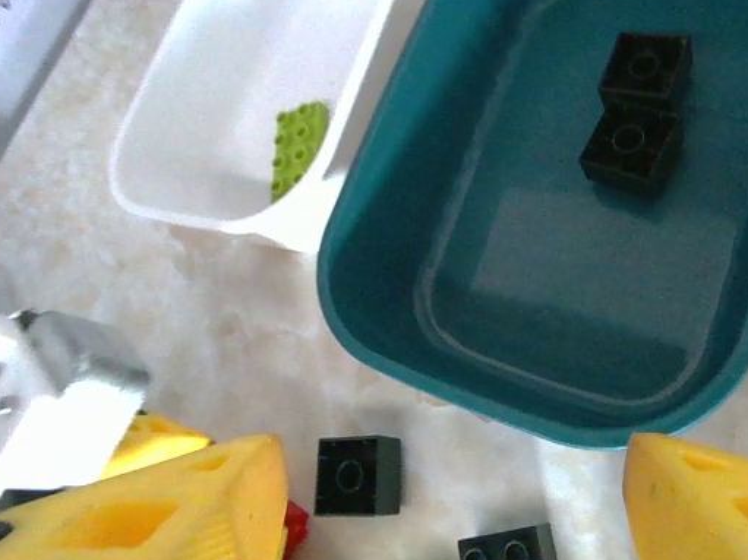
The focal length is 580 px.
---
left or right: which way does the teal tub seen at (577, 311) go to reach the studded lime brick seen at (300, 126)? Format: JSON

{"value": "left"}

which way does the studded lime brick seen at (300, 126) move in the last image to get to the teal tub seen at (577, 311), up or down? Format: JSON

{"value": "down"}

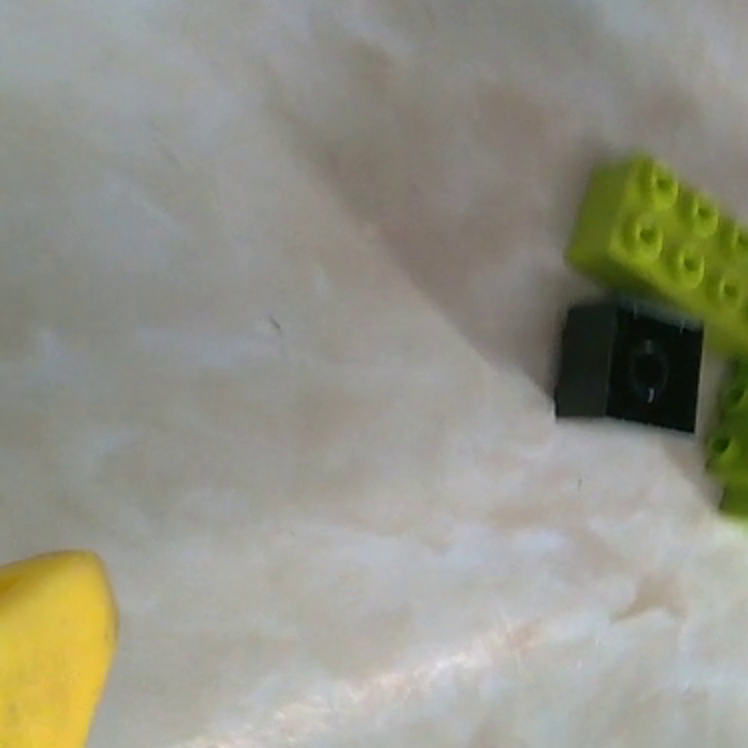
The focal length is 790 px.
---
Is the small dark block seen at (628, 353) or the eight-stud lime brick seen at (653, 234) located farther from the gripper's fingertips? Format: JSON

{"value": "eight-stud lime brick"}

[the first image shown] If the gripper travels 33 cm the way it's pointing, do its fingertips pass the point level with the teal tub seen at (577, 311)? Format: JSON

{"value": true}

